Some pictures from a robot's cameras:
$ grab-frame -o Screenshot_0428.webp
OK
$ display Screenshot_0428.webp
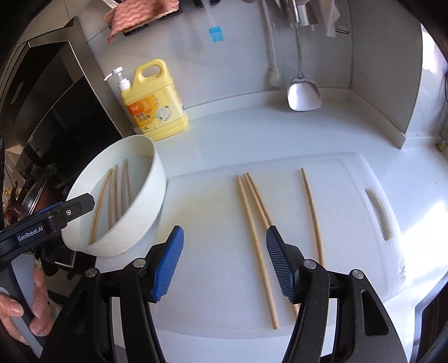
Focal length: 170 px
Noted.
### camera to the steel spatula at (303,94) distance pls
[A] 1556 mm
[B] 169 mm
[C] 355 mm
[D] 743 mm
C

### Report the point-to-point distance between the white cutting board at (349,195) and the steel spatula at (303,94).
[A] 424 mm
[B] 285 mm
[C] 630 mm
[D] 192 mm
B

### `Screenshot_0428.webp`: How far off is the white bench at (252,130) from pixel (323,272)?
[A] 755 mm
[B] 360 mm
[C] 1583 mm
B

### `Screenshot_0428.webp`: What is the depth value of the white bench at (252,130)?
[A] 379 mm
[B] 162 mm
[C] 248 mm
A

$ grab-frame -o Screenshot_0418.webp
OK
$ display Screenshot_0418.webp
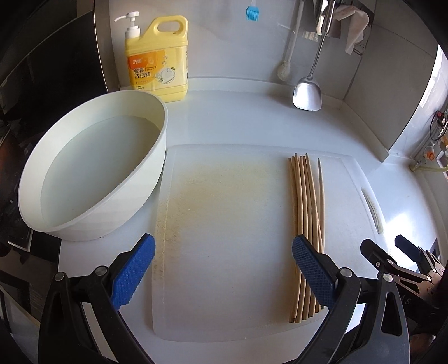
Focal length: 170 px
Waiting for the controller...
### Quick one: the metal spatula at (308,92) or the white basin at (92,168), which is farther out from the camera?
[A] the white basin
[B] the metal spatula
B

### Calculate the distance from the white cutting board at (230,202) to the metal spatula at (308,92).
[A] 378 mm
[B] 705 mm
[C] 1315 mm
A

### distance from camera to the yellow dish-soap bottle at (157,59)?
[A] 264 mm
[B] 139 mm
A

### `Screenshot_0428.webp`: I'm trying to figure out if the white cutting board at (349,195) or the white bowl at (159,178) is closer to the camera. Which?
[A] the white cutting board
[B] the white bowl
A

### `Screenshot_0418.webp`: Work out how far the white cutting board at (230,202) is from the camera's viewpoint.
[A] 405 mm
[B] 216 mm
B

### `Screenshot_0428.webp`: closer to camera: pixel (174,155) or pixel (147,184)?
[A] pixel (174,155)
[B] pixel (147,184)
B

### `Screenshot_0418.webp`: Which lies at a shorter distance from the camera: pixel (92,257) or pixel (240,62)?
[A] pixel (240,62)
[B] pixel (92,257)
B

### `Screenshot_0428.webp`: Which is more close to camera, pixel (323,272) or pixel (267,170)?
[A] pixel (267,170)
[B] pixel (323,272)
B

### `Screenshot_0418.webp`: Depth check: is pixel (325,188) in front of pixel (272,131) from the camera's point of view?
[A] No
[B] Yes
B

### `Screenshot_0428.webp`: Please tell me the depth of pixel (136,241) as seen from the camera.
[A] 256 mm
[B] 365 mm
A

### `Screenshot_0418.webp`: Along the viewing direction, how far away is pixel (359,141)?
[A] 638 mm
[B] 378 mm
B

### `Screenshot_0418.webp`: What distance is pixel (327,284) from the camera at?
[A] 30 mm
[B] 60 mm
B

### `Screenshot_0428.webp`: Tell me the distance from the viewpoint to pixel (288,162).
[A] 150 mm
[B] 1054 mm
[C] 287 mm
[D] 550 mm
C

